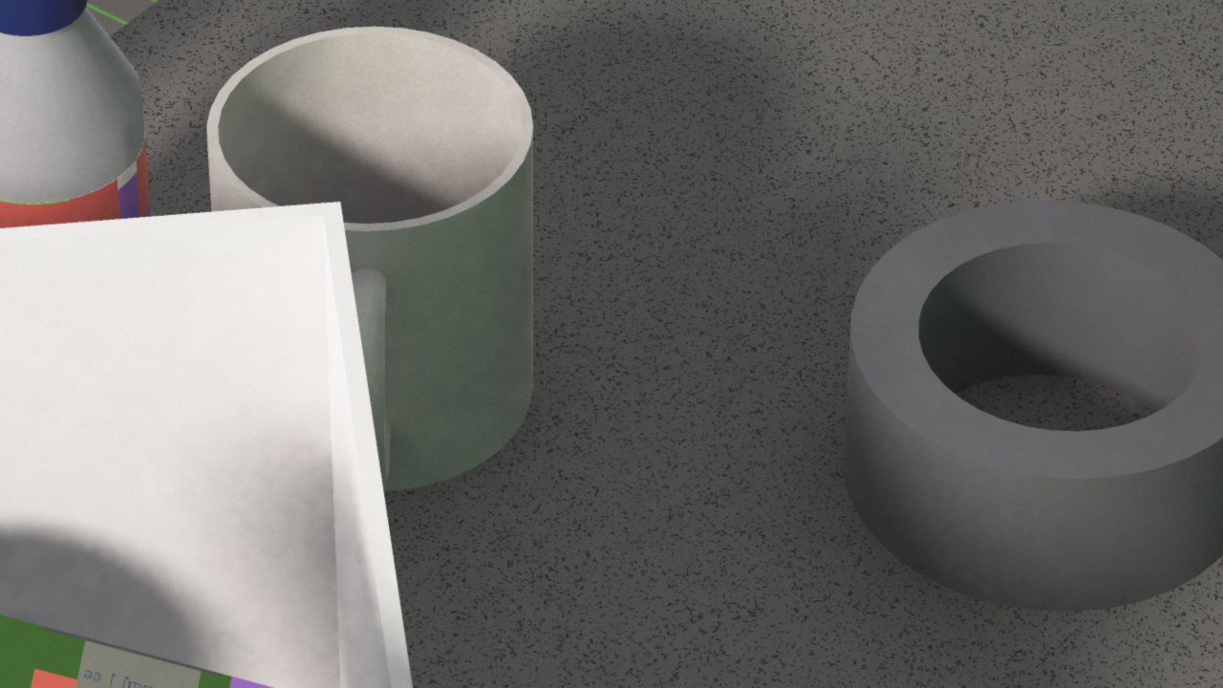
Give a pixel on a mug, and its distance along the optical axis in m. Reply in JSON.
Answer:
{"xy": [413, 277], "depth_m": 1.240}

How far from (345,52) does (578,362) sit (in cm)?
11.1

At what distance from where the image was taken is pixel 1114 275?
1297mm

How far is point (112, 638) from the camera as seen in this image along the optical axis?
3.894 feet

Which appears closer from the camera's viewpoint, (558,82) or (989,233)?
(989,233)

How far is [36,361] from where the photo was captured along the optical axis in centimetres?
112.3

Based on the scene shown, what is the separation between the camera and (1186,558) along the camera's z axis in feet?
4.128

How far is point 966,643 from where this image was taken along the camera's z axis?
49.09 inches

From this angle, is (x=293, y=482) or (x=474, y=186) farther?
(x=474, y=186)

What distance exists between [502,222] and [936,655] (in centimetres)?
16.1

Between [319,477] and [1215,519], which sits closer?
[319,477]

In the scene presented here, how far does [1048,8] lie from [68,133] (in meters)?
0.354

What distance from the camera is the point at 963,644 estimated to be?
124.7 centimetres

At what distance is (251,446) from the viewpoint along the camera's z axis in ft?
3.775

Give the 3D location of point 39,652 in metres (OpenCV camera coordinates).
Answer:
(-0.110, 0.059, 0.917)

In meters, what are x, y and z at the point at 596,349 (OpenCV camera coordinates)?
(-0.004, 0.001, 1.332)

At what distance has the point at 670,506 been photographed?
1.285 meters

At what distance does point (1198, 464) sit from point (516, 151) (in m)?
0.196
